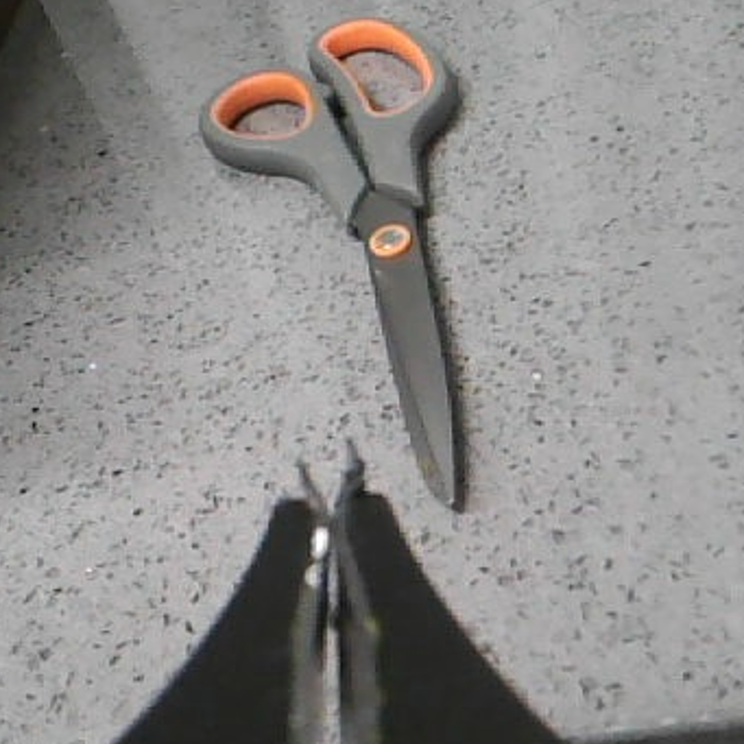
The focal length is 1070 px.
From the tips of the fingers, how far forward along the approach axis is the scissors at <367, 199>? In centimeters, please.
18.4 cm.

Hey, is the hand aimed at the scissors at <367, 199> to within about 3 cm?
Yes.

